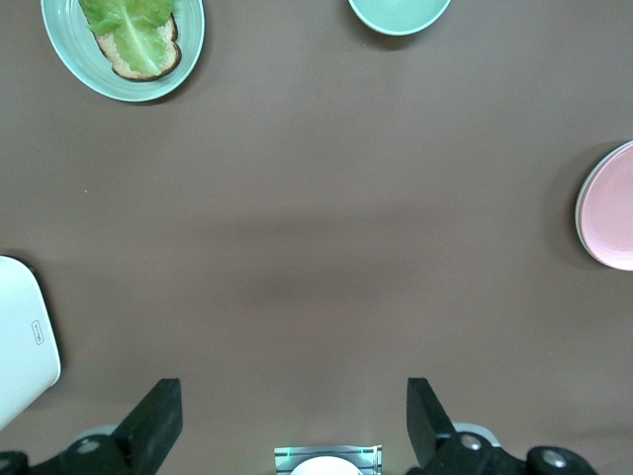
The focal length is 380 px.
(1) Give the 3D distance separating the point at (40, 286) and the point at (116, 81). (in mm)
Solution: 342
(2) Give a pixel on the pink plate, and its distance along the optical axis in mm.
Solution: (607, 207), 563 mm
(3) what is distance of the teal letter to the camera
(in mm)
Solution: Teal letter not found.
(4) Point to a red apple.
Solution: Not in this picture.
